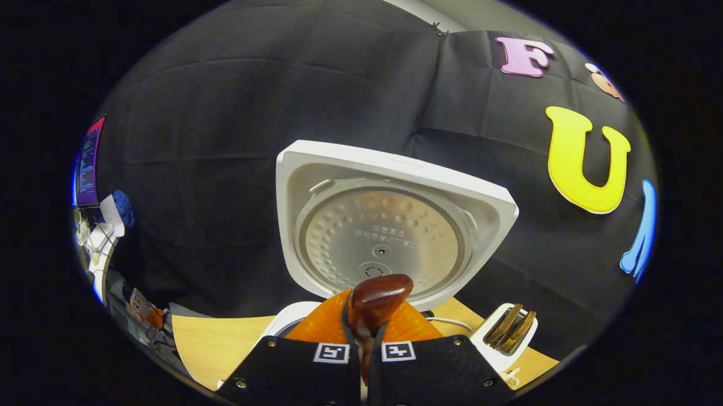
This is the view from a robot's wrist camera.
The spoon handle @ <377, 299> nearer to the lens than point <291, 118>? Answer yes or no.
yes
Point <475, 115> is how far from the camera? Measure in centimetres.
Roughly 46.8 centimetres from the viewpoint.
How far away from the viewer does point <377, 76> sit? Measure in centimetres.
Estimated at 61.0 centimetres.
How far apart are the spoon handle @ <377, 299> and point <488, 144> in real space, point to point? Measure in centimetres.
58.8 centimetres or so.
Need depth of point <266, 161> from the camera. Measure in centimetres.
73.4 centimetres from the camera.
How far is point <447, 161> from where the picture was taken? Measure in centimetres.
It's roughly 56.2 centimetres from the lens.
